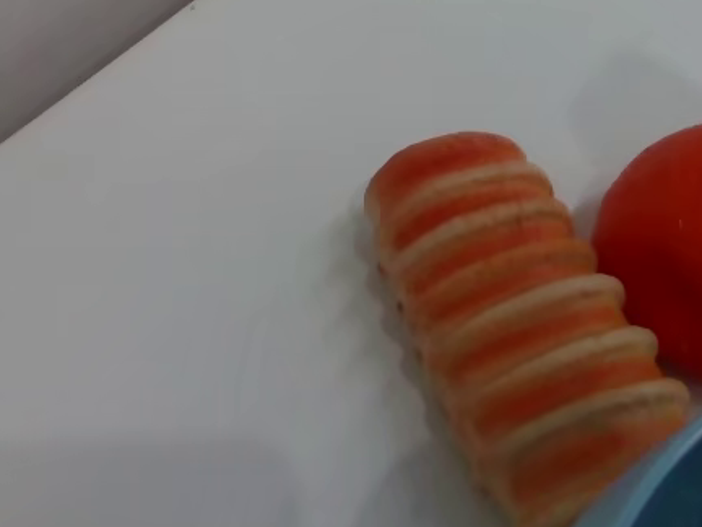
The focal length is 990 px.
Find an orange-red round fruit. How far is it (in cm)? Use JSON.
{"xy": [696, 222], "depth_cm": 28.2}
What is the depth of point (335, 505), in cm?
28.3
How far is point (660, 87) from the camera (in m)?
0.371
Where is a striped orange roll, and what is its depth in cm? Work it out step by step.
Location: (553, 389)
Edges: (431, 381), (605, 277)
Size in the image = sqrt((605 - 431)^2 + (381 - 277)^2) = 203 px
Physical size: about 5.7 cm
Depth = focal length * physical size / size in the image = 990 * 5.7 / 203 = 27.8 cm
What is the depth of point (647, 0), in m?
0.395
